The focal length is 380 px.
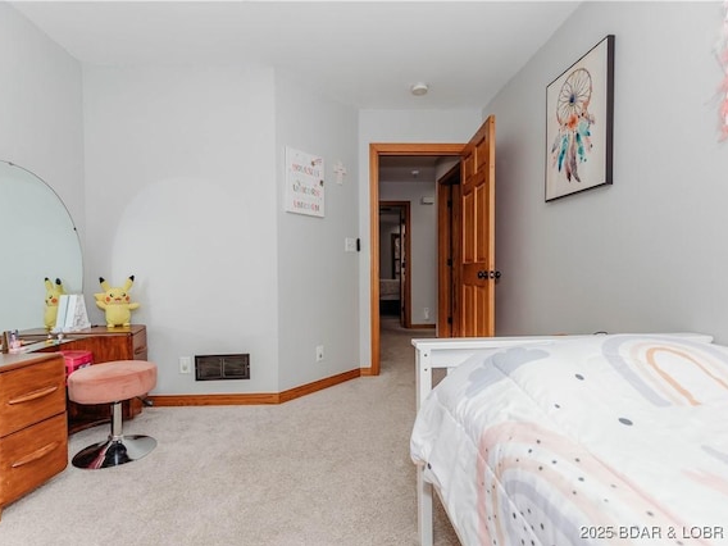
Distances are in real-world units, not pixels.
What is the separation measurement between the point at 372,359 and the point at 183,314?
1685 mm

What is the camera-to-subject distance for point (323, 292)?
3.14 metres

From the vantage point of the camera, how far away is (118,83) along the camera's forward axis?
8.57 feet

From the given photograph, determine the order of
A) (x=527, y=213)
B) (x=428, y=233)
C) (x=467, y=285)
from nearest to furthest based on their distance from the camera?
(x=527, y=213)
(x=467, y=285)
(x=428, y=233)

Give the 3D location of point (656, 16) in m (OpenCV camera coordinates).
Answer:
(1.15, -1.01, 1.52)

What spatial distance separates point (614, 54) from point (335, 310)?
243 cm

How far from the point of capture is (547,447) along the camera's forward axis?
0.70 meters

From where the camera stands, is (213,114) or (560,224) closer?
(560,224)

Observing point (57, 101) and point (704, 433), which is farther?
point (57, 101)

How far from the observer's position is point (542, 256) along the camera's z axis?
2453 mm

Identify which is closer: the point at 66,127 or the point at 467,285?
the point at 66,127

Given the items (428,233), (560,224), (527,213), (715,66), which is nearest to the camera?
(715,66)

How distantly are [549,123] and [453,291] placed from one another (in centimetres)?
303

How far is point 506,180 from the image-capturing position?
9.74 feet

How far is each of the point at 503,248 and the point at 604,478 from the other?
2.62 metres

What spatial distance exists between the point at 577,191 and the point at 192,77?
2607mm

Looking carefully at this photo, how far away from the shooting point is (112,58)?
2528mm

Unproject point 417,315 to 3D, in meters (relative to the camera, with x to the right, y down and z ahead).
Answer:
(0.87, 0.71, 6.27)

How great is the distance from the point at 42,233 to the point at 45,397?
110cm

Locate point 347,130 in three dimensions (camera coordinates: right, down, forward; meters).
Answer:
(-0.15, -1.27, 3.36)

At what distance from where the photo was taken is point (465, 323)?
3.25 m

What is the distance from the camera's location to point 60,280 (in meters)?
2.32

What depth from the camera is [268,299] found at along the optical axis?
272 centimetres
